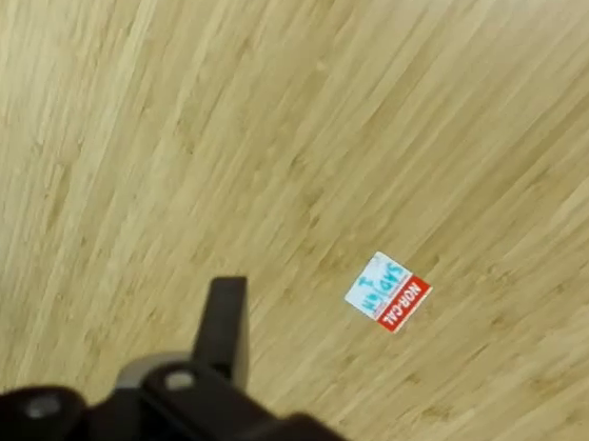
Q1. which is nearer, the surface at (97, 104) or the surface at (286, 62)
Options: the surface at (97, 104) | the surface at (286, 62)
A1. the surface at (286, 62)

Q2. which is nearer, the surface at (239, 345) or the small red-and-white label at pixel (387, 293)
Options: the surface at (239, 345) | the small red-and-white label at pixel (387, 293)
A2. the surface at (239, 345)

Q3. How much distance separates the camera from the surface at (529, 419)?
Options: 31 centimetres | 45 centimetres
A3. 45 centimetres

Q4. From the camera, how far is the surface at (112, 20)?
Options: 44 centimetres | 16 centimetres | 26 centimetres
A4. 44 centimetres

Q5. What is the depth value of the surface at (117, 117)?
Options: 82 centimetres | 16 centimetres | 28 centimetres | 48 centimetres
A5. 48 centimetres

